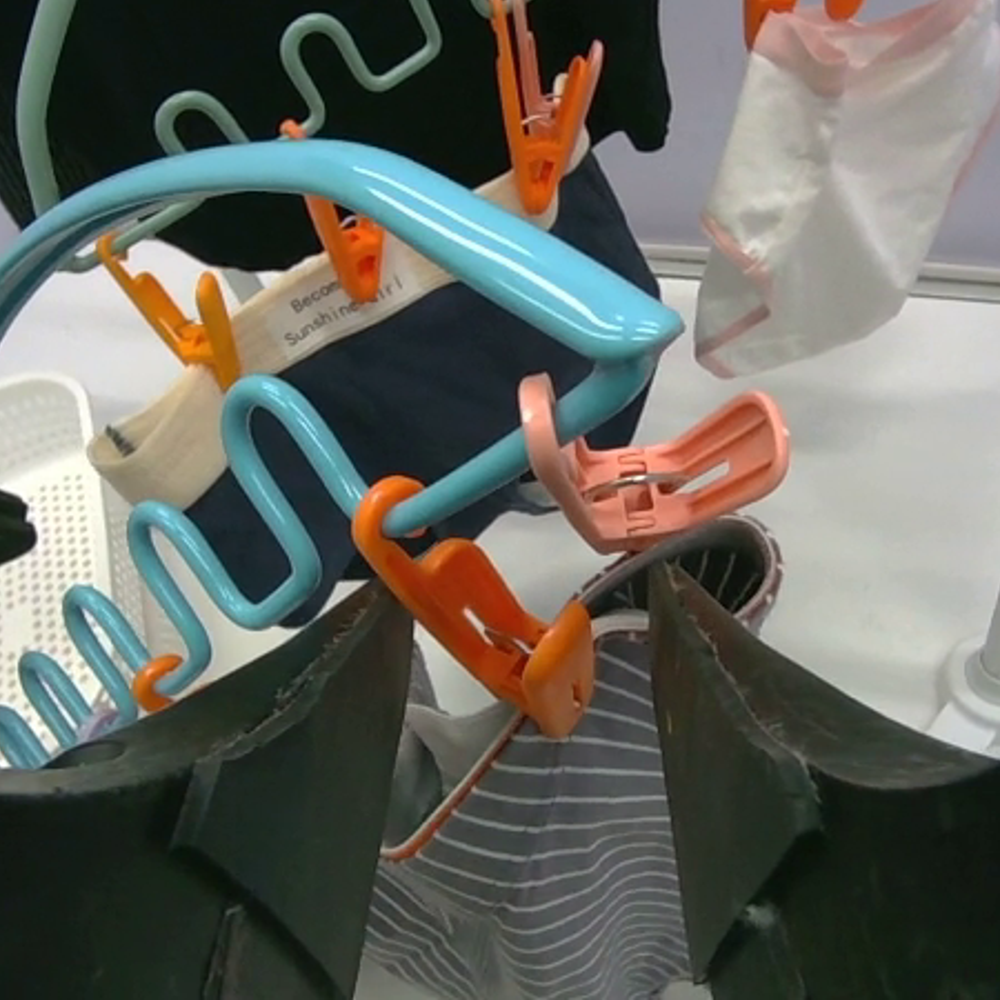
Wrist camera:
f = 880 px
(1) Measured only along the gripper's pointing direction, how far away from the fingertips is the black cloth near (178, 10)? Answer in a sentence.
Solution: The gripper's remaining advance to be level with the black cloth near (178, 10) is 31.2 cm.
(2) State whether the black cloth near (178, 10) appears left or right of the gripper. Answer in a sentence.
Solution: To grasp the black cloth near (178, 10), the jaws have to slide left.
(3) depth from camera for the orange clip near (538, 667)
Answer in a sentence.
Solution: In camera coordinates, the orange clip near (538, 667) has a depth of 14.1 cm.
